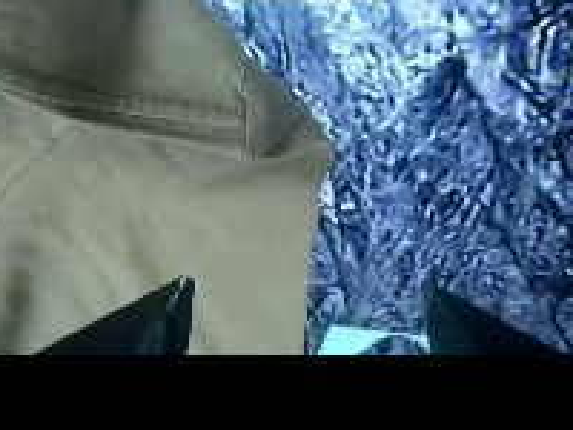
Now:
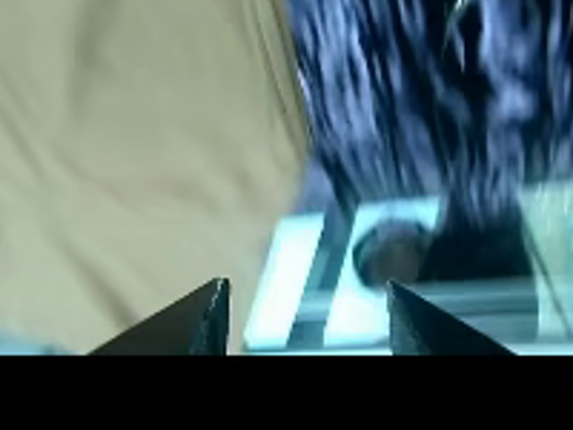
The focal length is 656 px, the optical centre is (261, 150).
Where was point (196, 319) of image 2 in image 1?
on the gripper
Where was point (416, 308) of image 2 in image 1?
on the gripper
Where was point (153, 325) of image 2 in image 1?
on the gripper
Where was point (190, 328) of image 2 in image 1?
on the gripper
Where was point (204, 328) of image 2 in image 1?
on the gripper
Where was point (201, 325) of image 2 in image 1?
on the gripper
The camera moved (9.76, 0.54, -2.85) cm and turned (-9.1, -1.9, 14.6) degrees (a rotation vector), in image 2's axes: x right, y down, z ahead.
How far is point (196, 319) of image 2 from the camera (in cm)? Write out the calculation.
Same point in image 1: it moves with the camera, so can't triangulate
Depth by eye: about 13.4 cm
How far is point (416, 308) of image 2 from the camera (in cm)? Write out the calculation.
Same point in image 1: it moves with the camera, so can't triangulate
Depth by eye: about 14.2 cm
